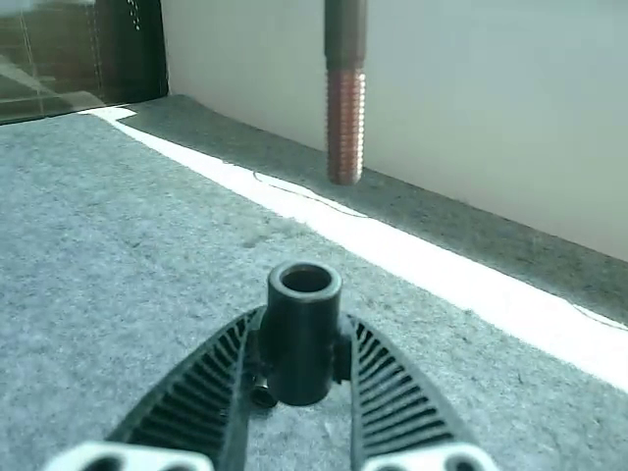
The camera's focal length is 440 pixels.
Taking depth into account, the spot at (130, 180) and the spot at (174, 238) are 5 inches apart.
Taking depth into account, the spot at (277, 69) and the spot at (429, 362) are 18 inches apart.
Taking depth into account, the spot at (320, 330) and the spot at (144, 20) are 29 inches apart.
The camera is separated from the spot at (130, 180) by 19 inches.
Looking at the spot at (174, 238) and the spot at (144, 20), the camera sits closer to the spot at (174, 238).
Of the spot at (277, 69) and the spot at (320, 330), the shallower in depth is the spot at (320, 330).
